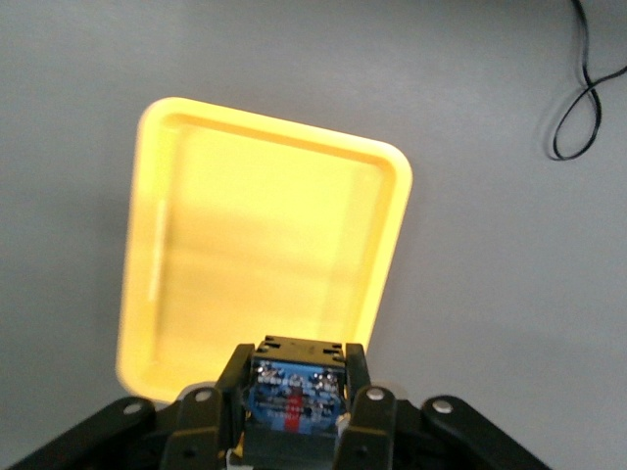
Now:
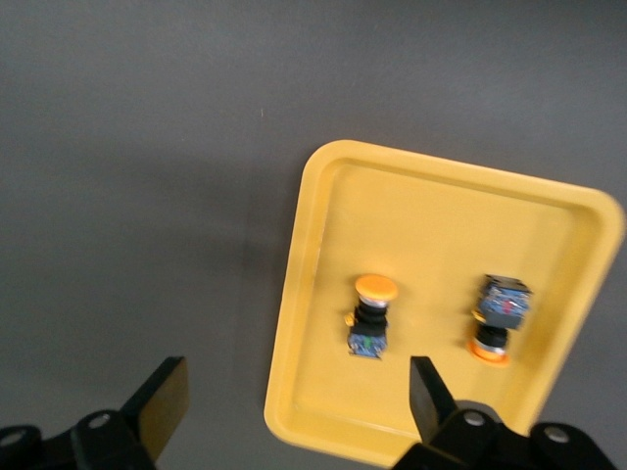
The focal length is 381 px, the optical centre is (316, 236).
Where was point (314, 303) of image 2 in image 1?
[167, 257]
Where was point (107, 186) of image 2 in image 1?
out of view
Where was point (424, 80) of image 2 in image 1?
[248, 52]
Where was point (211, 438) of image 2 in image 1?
[73, 407]
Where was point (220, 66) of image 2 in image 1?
[68, 33]
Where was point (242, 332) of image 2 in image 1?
[100, 291]
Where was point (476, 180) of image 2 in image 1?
[291, 136]
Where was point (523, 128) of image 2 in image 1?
[333, 95]
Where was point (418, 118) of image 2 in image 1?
[246, 85]
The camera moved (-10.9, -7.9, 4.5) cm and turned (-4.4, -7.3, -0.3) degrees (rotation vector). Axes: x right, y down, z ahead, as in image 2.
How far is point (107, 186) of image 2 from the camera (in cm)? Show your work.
Match in image 1: out of view, so can't triangulate
Estimated depth ≈ 38.2 cm
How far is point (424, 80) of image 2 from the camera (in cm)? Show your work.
Match in image 1: (248, 52)
Lens distortion: small
With the camera's turn undone = (248, 52) rotated by (4.4, 7.3, 0.3) degrees = (297, 17)
Parallax in x = 297 − 424 = -127 px
Pixels from centre = 297 − 316 = -19 px
Depth = (focal length × move right − pixels from centre × move ahead) ÷ parallax = (381 × (-10.9) − (-19) × 4.5) ÷ (-127) = (-4152.9 − (-85.5)) ÷ (-127) = -4067.4 ÷ (-127) = 32.0 cm
